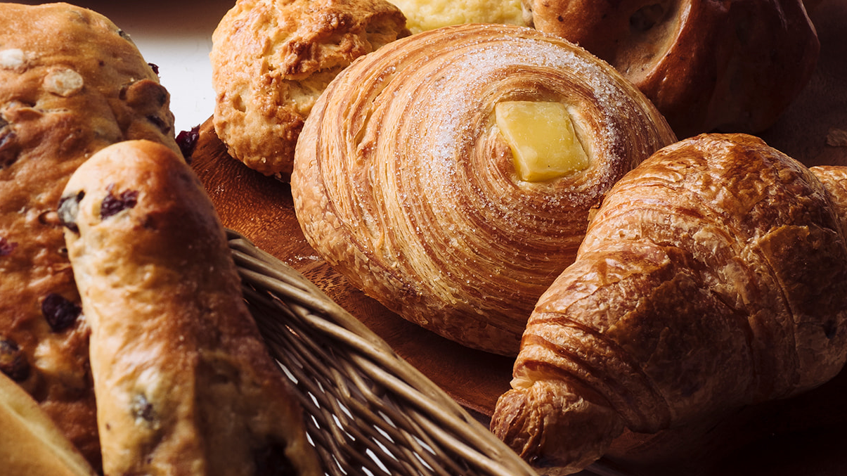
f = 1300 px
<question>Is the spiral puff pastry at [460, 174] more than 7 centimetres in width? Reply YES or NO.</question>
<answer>YES</answer>
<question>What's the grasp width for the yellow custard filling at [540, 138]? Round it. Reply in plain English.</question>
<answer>The width across the yellow custard filling at [540, 138] works out to 2 centimetres.</answer>
